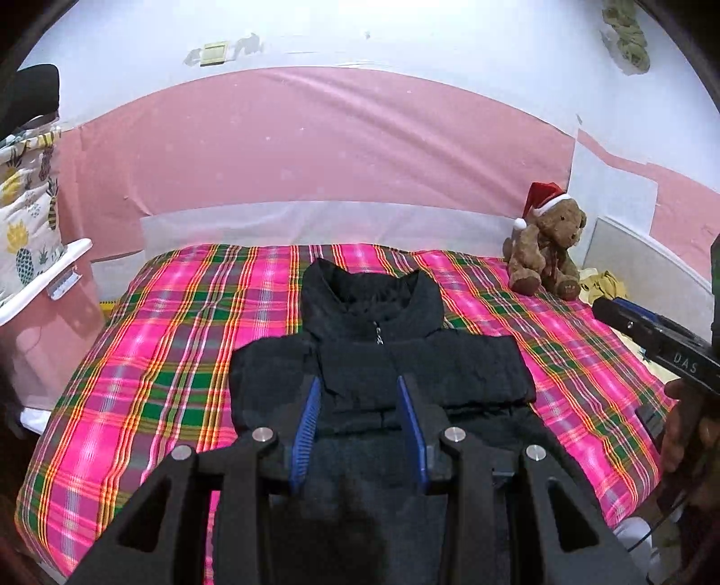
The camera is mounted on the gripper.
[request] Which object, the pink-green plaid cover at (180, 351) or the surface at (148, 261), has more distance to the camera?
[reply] The surface at (148, 261) is further.
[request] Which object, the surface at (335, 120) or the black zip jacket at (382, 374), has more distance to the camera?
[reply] The surface at (335, 120) is further.
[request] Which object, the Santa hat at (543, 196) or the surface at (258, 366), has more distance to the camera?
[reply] The Santa hat at (543, 196) is further.
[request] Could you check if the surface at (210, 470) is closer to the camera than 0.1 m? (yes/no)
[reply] Yes.
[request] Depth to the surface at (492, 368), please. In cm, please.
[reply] The depth is 42.6 cm.
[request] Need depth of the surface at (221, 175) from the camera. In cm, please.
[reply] 73.7 cm, roughly.
